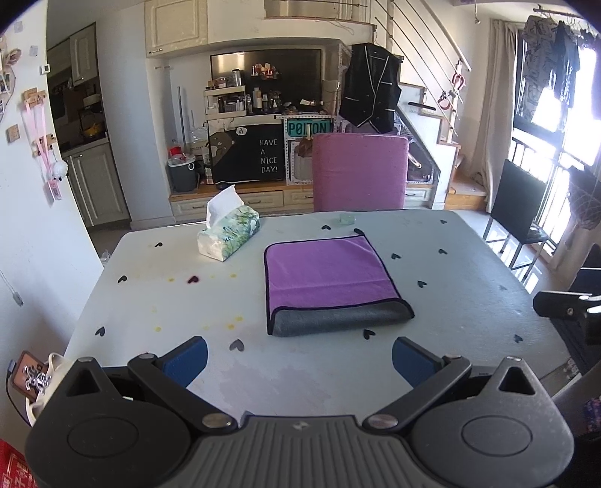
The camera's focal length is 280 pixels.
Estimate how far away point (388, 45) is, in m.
1.495
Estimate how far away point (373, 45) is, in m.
1.466
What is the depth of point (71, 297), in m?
0.950
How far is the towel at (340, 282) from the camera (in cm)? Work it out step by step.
Real size ≈ 29.3 cm
Endpoints: (266, 292), (389, 276)
Size in the image = sqrt((389 - 266)^2 + (292 - 276)^2) = 124 px
Depth = focal length * real size / size in the image = 280 * 29.3 / 124 = 66.2 cm
